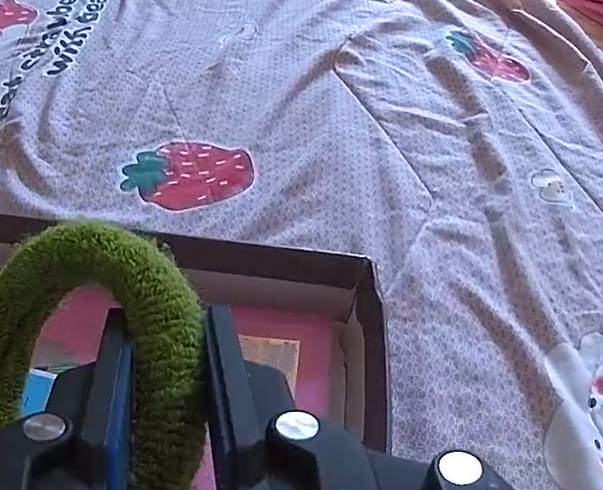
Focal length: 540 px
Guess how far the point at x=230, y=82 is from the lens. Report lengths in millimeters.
354

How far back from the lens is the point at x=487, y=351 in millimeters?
232

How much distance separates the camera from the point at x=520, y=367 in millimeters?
224

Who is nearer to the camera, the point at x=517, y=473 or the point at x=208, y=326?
point at x=208, y=326

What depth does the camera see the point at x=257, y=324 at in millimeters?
226

